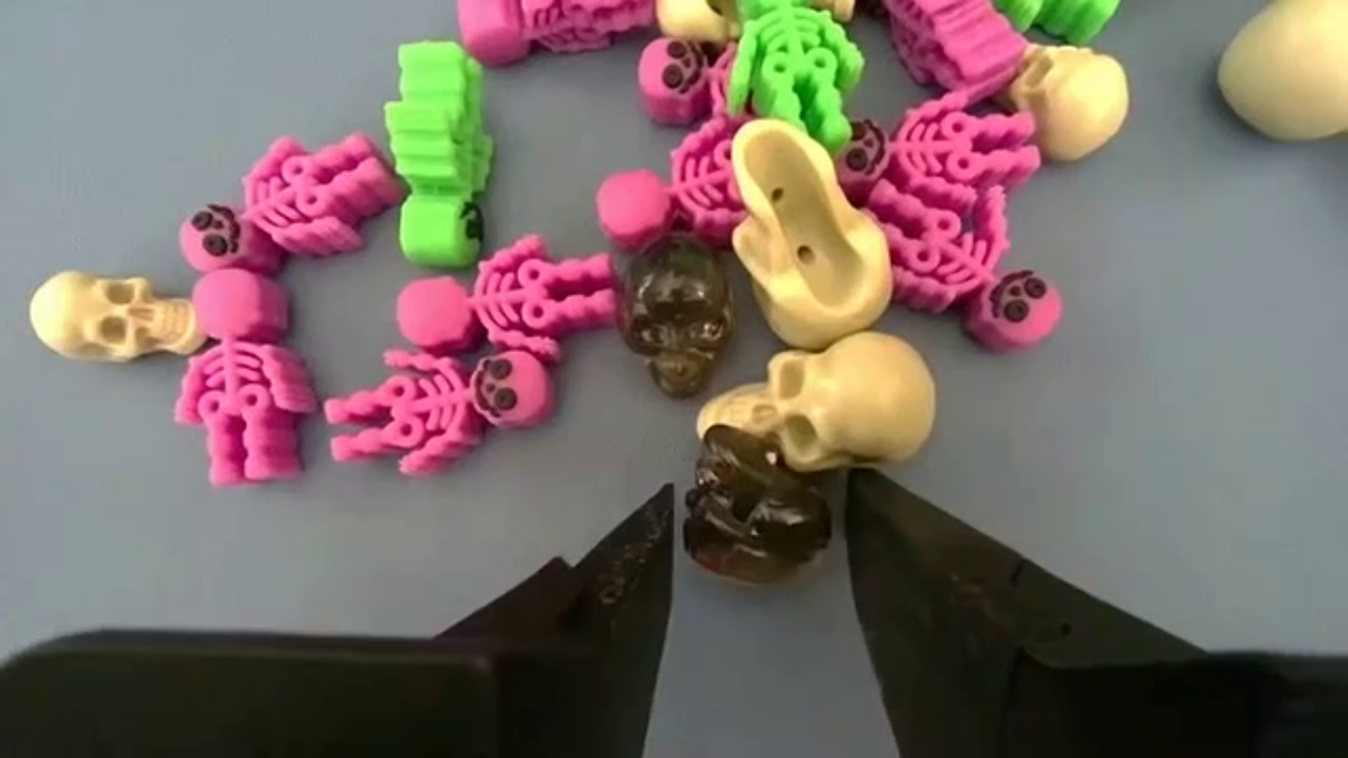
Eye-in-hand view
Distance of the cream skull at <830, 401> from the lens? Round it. 9 cm
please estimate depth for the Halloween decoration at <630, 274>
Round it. 10 cm
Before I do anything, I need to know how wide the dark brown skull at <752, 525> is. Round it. 2 cm
